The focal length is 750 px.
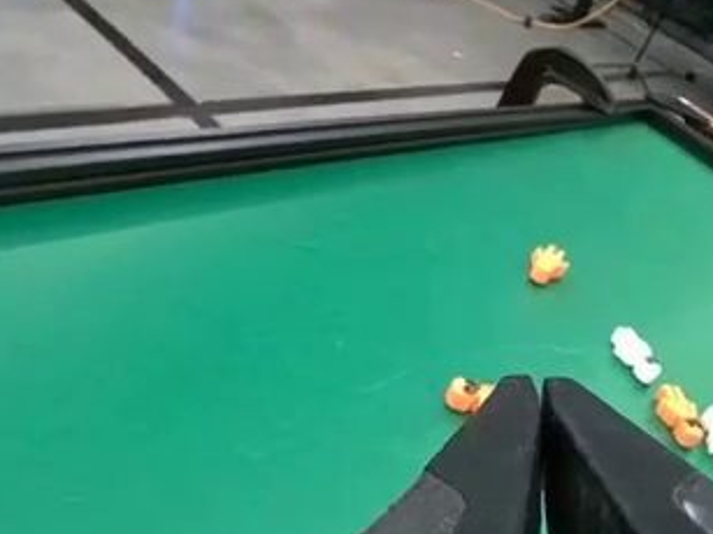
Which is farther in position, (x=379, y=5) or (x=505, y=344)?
(x=379, y=5)

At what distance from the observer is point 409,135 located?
0.50 metres

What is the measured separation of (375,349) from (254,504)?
10.1 centimetres

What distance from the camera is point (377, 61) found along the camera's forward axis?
2.73 meters

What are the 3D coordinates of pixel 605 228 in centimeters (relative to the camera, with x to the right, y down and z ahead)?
(17.5, -2.7, 51.2)

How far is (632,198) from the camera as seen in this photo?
0.57 meters

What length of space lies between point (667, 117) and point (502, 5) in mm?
3379

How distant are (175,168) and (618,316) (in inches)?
10.09

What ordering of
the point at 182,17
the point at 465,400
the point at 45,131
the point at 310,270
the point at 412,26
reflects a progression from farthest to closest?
the point at 412,26
the point at 182,17
the point at 45,131
the point at 310,270
the point at 465,400

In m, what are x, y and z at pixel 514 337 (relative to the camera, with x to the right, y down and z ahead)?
(0.081, 0.036, 0.376)

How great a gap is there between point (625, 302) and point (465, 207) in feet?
0.38

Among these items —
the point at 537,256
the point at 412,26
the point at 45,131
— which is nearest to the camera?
the point at 537,256

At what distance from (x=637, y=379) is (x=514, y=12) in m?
3.78

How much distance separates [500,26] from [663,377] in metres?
3.54

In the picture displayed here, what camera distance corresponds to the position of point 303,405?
0.976 ft

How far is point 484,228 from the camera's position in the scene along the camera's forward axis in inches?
17.87

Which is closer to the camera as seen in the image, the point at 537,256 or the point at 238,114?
the point at 537,256

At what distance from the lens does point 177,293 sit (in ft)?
1.07

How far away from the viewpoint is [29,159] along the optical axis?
34.4cm

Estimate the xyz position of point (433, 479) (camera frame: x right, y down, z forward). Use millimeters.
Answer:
(8, 21, 73)

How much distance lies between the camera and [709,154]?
2.346 feet

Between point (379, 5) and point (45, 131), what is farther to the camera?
point (379, 5)

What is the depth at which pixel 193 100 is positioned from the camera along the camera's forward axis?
2.04m
